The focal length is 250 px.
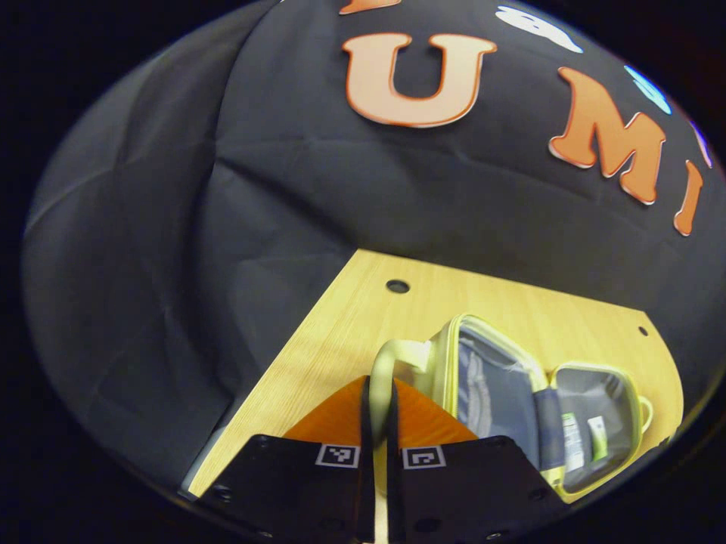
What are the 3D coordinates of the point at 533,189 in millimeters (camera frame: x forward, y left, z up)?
(415, -378, 217)

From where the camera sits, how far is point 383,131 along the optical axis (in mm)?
447

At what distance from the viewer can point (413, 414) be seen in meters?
0.089

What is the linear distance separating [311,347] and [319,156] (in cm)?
47.5

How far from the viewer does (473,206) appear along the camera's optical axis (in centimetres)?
49.9

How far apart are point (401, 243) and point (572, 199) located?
0.470 metres

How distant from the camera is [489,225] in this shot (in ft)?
1.688

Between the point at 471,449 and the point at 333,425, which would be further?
the point at 333,425

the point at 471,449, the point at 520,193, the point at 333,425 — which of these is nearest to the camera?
the point at 471,449

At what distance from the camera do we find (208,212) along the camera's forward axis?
0.545m

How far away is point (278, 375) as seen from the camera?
12.35 inches

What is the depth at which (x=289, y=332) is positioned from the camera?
704 mm

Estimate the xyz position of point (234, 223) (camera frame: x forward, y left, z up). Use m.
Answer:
(0.580, 0.352, 0.151)

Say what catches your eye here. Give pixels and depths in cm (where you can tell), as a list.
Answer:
- small pale yellow suitcase (496, 381)
- wooden table (343, 332): 40.9 cm

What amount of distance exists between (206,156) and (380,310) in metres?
0.628

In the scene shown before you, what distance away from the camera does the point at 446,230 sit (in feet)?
1.851

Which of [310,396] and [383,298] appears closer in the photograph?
[310,396]

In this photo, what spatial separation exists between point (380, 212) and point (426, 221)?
116 millimetres
